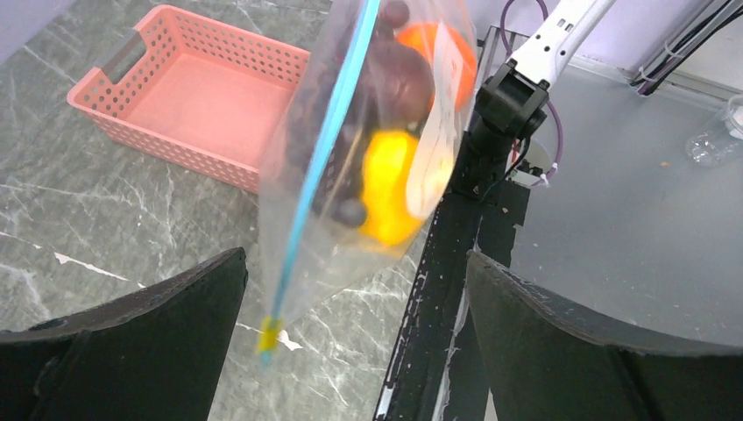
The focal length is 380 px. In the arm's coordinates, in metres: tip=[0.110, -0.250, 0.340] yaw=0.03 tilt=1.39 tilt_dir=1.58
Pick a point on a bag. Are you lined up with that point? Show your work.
Bag: pixel (357, 168)
Spot straight below the gripper: (337, 363)
Error right in the picture ≈ 0.004 m
Error up in the picture ≈ 0.092 m
Picture right, in the arm's axes = (cos(yaw), sin(yaw)) = (cos(0.03), sin(0.03)) = (1.000, 0.030)
Picture up, in the arm's axes = (-sin(yaw), cos(yaw)) = (-0.030, 1.000)
Move = error right × picture right + error up × picture up = 0.004 × (1.000, 0.030) + 0.092 × (-0.030, 1.000) = (0.001, 0.092) m
Goal = tip + move = (0.110, -0.250) + (0.001, 0.092) = (0.111, -0.158) m
Distance to move = √(0.001² + 0.092²) = 0.092 m
Lined up (within 0.02 m)? 0.092 ≥ 0.02, so no
